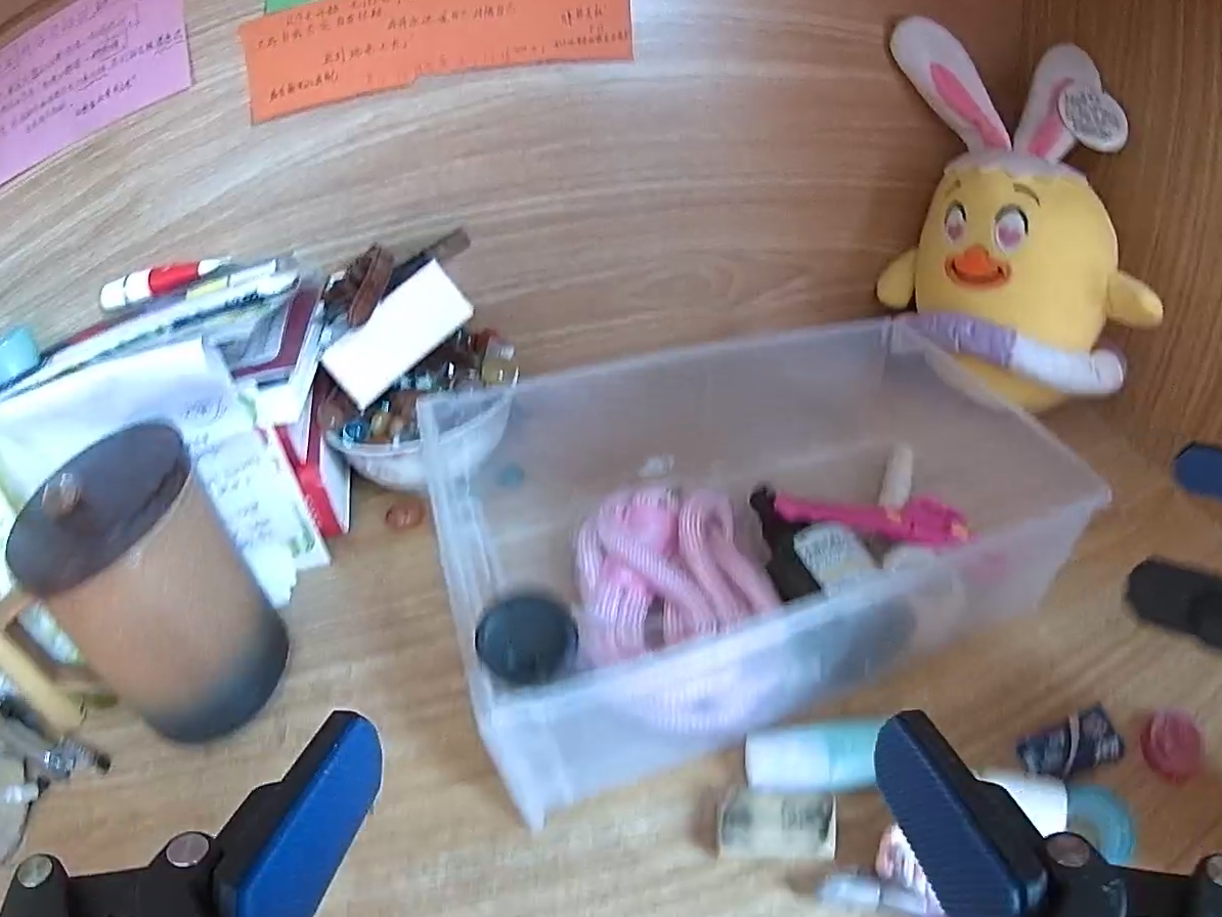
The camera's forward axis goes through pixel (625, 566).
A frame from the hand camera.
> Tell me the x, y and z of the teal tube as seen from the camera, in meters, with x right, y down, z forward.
(0.066, 0.075, 0.201)
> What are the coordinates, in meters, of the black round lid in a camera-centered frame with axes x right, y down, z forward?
(-0.025, 0.023, 0.150)
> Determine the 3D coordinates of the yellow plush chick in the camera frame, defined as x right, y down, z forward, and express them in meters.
(0.226, -0.152, 0.301)
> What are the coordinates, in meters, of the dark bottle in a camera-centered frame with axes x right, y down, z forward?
(0.068, 0.004, 0.230)
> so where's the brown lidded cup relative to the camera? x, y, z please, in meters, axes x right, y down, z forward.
(-0.163, 0.016, 0.169)
